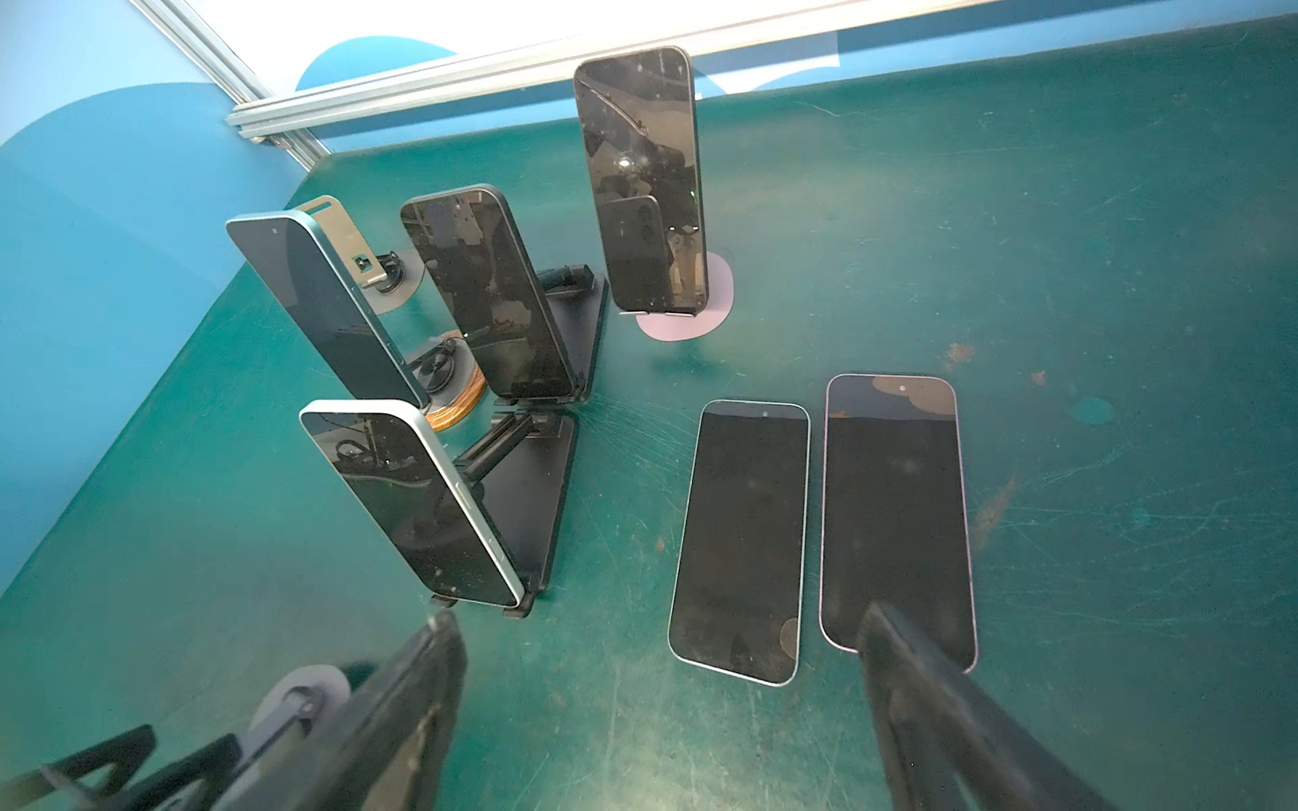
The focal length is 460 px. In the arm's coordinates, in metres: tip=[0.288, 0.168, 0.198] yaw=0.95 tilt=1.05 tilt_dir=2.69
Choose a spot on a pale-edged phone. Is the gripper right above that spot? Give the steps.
Pale-edged phone: pixel (737, 601)
Going straight down, the gripper lands at: (745, 659)
Gap right in the picture ≈ -0.002 m
Gap up in the picture ≈ 0.027 m
Picture right, in the arm's axes = (cos(yaw), sin(yaw)) = (cos(0.95), sin(0.95)) = (0.582, 0.813)
Picture up, in the arm's axes = (-sin(yaw), cos(yaw)) = (-0.813, 0.582)
Move = gap right × picture right + gap up × picture up = -0.002 × (0.582, 0.813) + 0.027 × (-0.813, 0.582) = (-0.023, 0.014) m
Target = tip + move = (0.288, 0.168) + (-0.023, 0.014) = (0.265, 0.182) m
Length of the move = √((-0.023)² + 0.014²) = 0.027 m
Lined up (within 0.02 m)? 0.027 ≥ 0.02, so no
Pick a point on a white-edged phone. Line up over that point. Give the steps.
White-edged phone: pixel (376, 440)
Going straight down, the gripper lands at: (745, 659)
Gap right in the picture ≈ -0.150 m
Gap up in the picture ≈ 0.082 m
Picture right, in the arm's axes = (cos(yaw), sin(yaw)) = (cos(0.95), sin(0.95)) = (0.582, 0.813)
Picture up, in the arm's axes = (-sin(yaw), cos(yaw)) = (-0.813, 0.582)
Move = gap right × picture right + gap up × picture up = -0.150 × (0.582, 0.813) + 0.082 × (-0.813, 0.582) = (-0.154, -0.074) m
Target = tip + move = (0.288, 0.168) + (-0.154, -0.074) = (0.134, 0.094) m
Length of the move = √((-0.154)² + (-0.074)²) = 0.171 m
Lined up before moving (within 0.02 m)? 0.171 ≥ 0.02, so no
